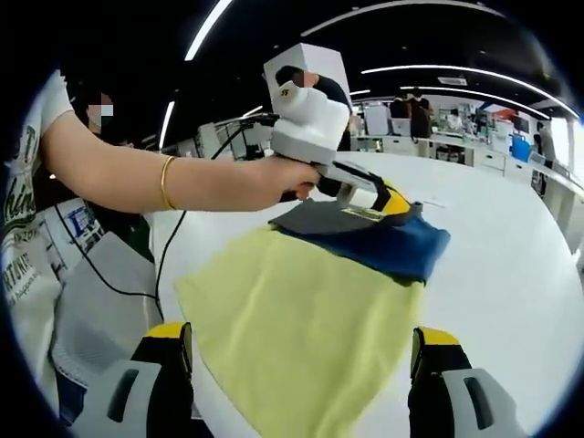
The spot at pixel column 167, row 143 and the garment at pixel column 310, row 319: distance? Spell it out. Two hundred twenty-eight inches.
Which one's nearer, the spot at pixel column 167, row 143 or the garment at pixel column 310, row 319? The garment at pixel column 310, row 319.
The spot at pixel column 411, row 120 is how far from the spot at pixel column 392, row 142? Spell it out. Fifteen inches.
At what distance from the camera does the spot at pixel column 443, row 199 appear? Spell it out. Fifteen inches.
